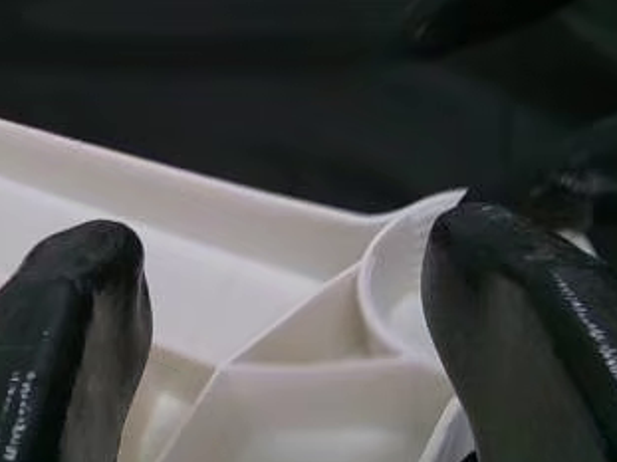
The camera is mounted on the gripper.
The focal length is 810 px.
Input: Depth-wise, pixel [496, 234] or pixel [191, 229]: which comes first?
Output: pixel [496, 234]
Input: From this vantage point, how far off is pixel [469, 242] in inches?
Output: approximately 3.6in
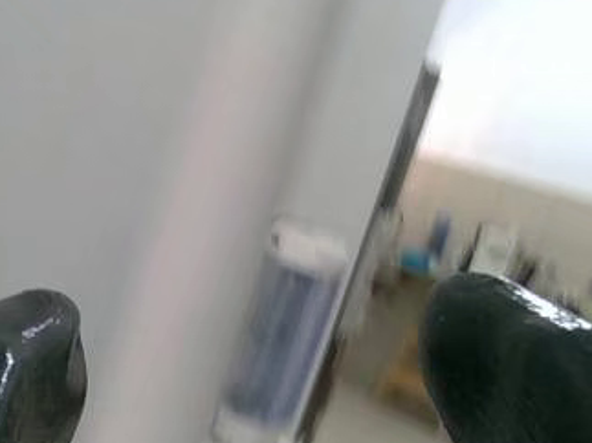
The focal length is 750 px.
Input: Depth-wise, pixel [6, 346] or pixel [440, 372]: which comes first?
Output: pixel [6, 346]
Input: From this vantage point, how far off is pixel [486, 396] in inches?
Output: approximately 3.4in
